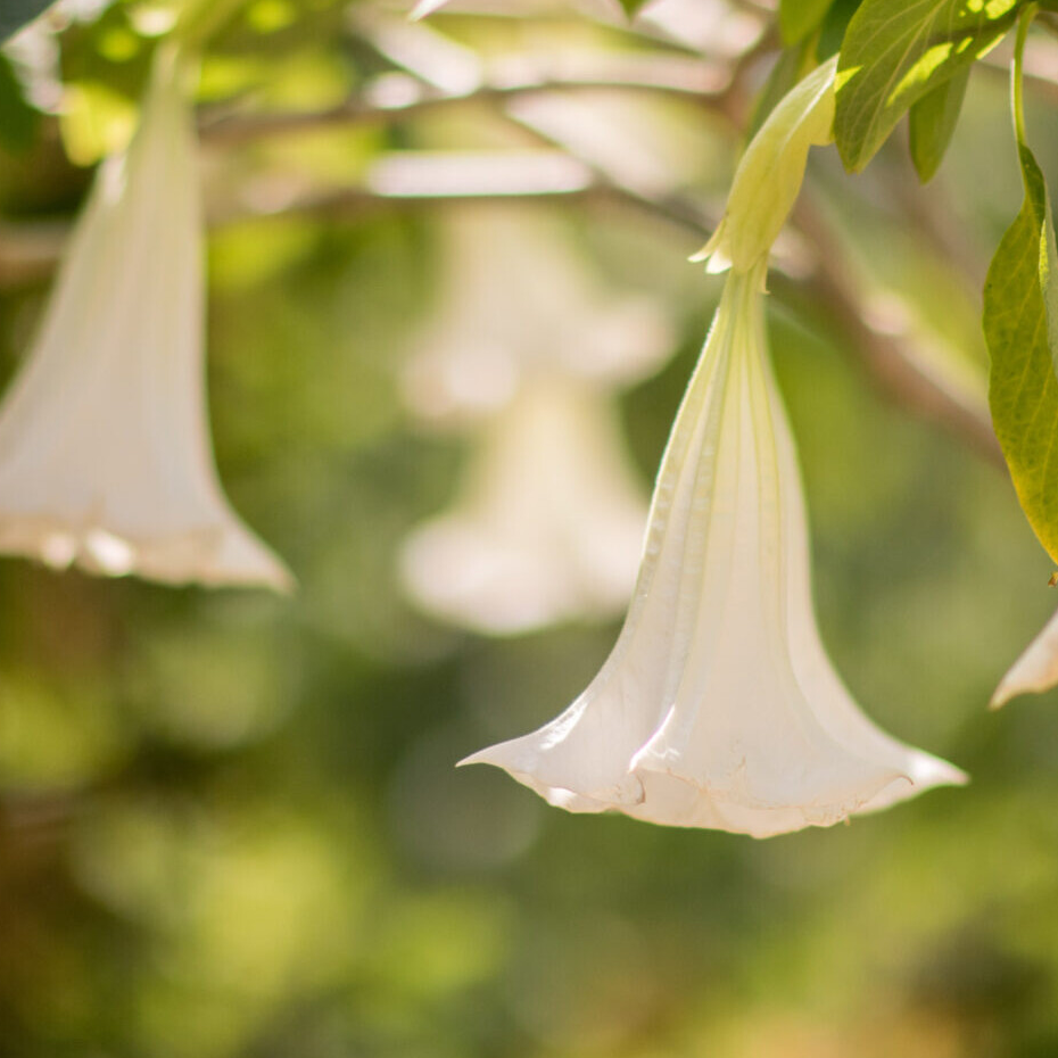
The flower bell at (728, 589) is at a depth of 741 mm.
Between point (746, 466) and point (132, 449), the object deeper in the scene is point (132, 449).
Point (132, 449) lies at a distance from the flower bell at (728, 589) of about 309 mm.
